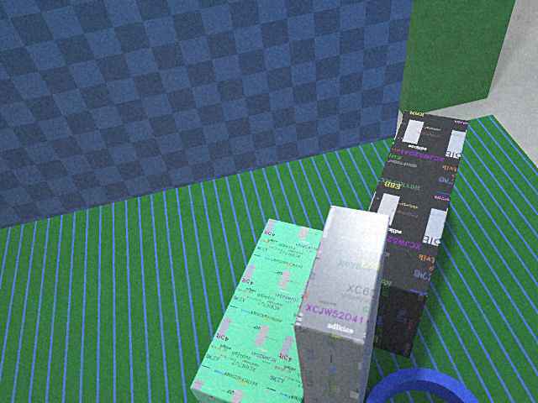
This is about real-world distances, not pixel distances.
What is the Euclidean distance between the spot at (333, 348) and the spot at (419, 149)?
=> 0.265 meters.
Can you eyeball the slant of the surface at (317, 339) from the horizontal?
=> 90 deg.
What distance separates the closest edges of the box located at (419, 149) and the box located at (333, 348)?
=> 0.023 meters.
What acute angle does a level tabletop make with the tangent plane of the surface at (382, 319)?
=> 90 deg.
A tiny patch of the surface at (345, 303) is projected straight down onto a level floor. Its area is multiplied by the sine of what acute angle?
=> 90 deg.
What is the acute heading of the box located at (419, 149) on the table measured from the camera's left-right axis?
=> 67 deg.
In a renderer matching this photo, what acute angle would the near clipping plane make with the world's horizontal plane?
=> 41 deg.
